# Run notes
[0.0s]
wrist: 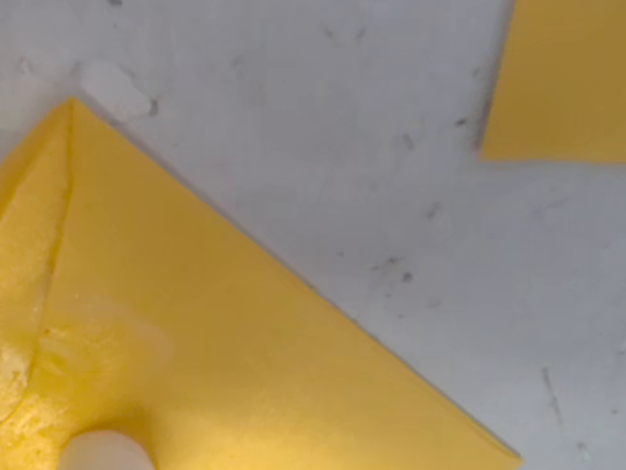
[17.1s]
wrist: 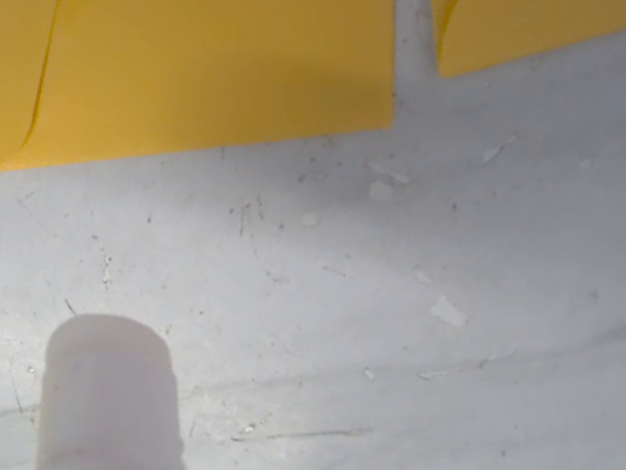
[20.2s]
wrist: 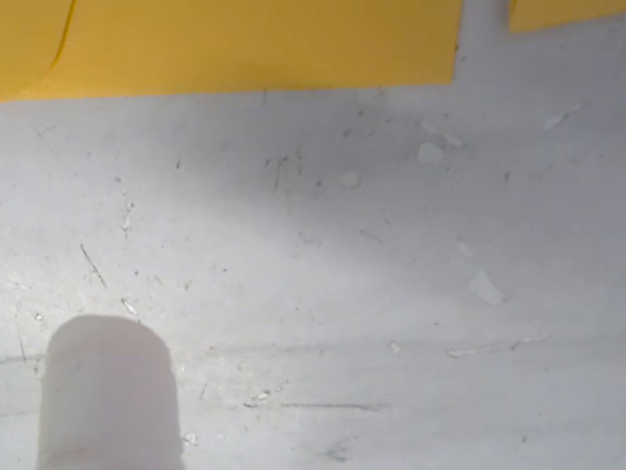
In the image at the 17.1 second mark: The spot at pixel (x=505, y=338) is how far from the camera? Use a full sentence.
The distance from the camera to the spot at pixel (x=505, y=338) is 0.194 m.
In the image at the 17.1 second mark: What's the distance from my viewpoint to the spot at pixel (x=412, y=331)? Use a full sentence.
The range from the camera to the spot at pixel (x=412, y=331) is 0.190 m.
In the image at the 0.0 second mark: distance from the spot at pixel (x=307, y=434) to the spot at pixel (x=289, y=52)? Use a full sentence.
The Euclidean distance from the spot at pixel (x=307, y=434) to the spot at pixel (x=289, y=52) measures 0.067 m.
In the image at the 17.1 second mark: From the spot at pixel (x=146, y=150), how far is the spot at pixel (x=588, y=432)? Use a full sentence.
The direct distance between the spot at pixel (x=146, y=150) and the spot at pixel (x=588, y=432) works out to 0.140 m.
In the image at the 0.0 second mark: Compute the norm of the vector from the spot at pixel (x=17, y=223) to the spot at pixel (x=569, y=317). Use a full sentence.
distance from the spot at pixel (x=17, y=223) to the spot at pixel (x=569, y=317) is roughly 0.102 m
